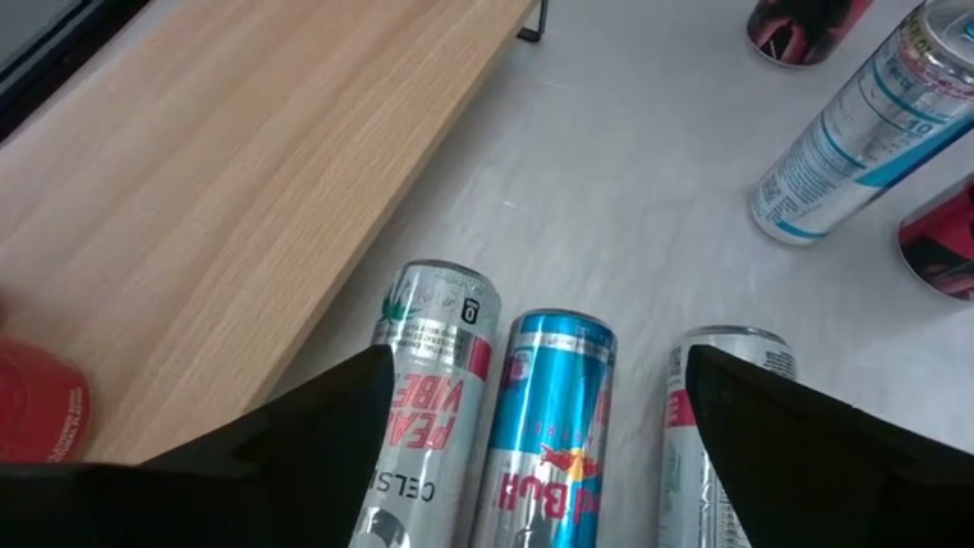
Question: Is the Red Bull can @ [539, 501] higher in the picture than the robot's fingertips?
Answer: No.

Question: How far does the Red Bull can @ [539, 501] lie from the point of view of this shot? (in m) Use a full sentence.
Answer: The camera is separated from the Red Bull can @ [539, 501] by 0.192 meters.

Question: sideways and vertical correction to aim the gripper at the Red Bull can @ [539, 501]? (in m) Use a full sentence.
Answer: Before approaching the Red Bull can @ [539, 501], the arm must first move 0.009 meters right and 0.092 meters down.

